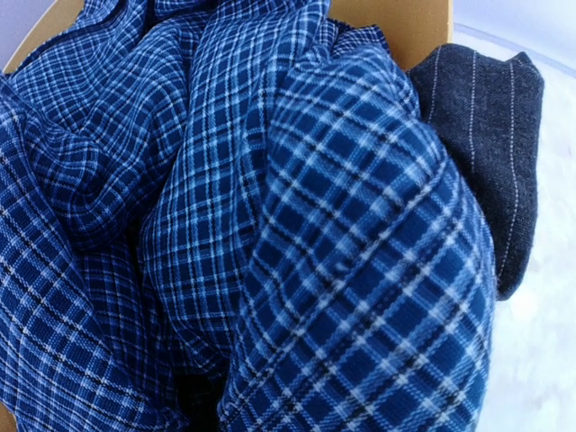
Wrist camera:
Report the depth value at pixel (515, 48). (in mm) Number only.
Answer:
224
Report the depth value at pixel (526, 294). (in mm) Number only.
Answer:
171
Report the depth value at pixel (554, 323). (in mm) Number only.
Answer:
162
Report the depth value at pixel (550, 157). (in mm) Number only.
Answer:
190
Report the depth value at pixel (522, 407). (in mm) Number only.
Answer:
151
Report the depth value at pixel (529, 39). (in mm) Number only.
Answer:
215
